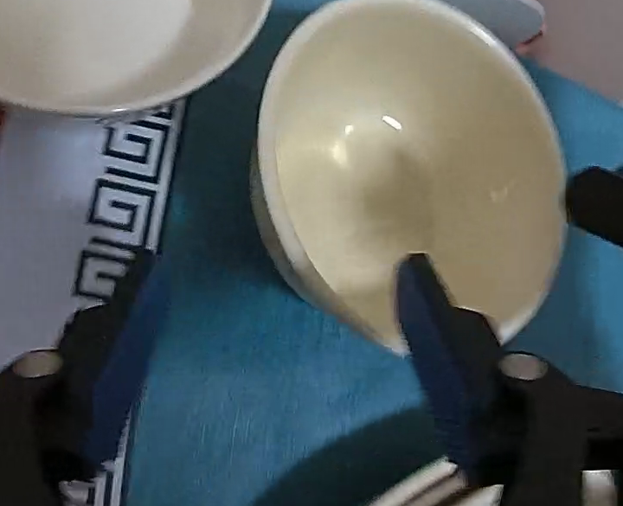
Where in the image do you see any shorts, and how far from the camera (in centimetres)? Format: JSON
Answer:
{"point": null, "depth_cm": null}
Do you see a cream bowl anywhere? Format: JSON
Answer:
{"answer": true}
Guess how far the spot at 271,496 is from the lens. I need it in centimetres. Format: JSON
Answer:
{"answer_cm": 19}
Estimate the distance that separates the spot at 446,163 and the spot at 421,203. I need it in centimetres. Format: JSON
Answer:
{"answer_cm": 2}
